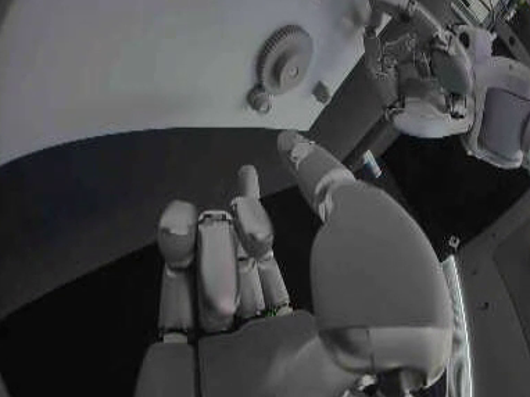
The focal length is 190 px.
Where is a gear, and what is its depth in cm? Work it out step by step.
Location: (283, 63)
Edge pixels: (273, 93), (295, 26)
Size in pixels = √((295 - 273)² + (93 - 26)²) = 71 px
Actual size ≈ 5.4 cm
Depth = focal length × actual size / size in pixels = 190 × 5.4 / 71 = 14.5 cm
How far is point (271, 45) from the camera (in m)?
0.131
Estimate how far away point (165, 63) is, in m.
0.089
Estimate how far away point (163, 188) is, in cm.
15.6
